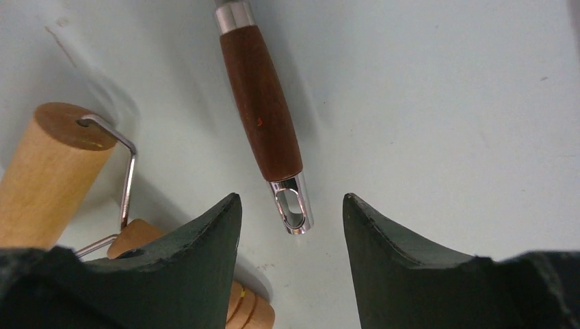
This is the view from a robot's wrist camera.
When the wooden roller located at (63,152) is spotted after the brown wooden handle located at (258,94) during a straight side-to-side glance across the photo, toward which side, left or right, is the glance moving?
left
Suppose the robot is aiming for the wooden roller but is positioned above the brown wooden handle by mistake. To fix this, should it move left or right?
left
